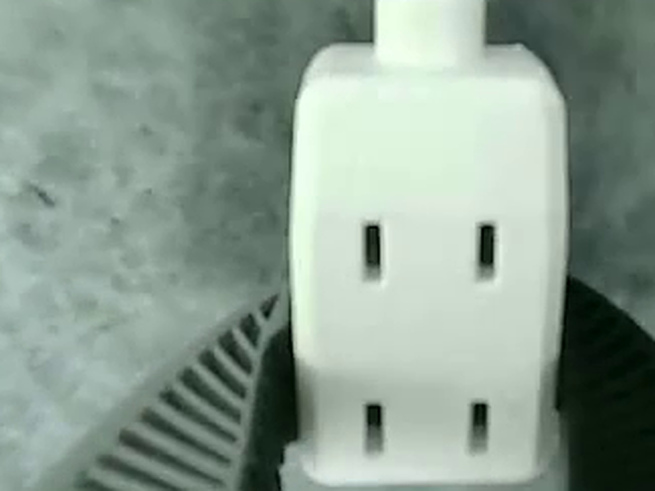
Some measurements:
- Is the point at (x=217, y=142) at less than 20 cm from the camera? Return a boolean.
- true
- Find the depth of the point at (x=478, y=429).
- 10.5 cm or so.
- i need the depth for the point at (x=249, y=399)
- Its depth is about 9.7 cm.
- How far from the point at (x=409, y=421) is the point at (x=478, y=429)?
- Best guess: 0.8 cm.
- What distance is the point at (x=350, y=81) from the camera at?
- Depth: 8.9 cm.
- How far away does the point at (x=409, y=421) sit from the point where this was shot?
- 10.3 cm, roughly.
